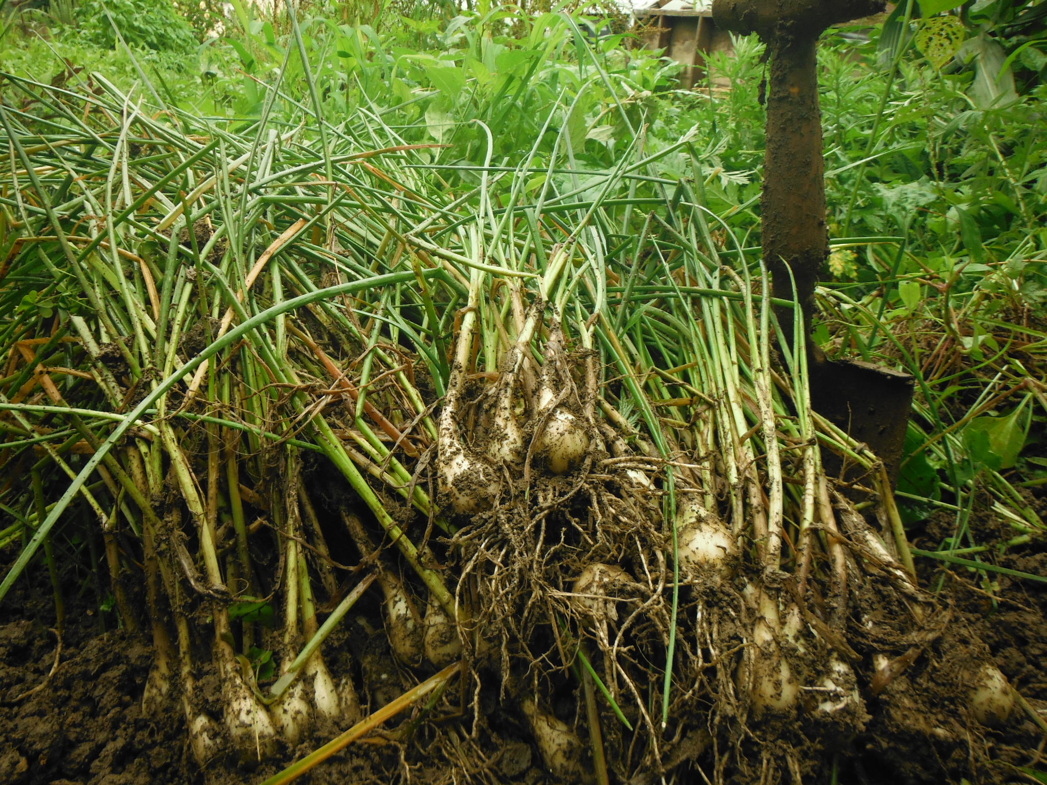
What width must the gripper clear to close on the shovel shaft?

I'd estimate 3.0 cm.

Which one is closer to the lens, the broad green leaf at (988, 72) or the shovel shaft, in this image?

It's the shovel shaft.

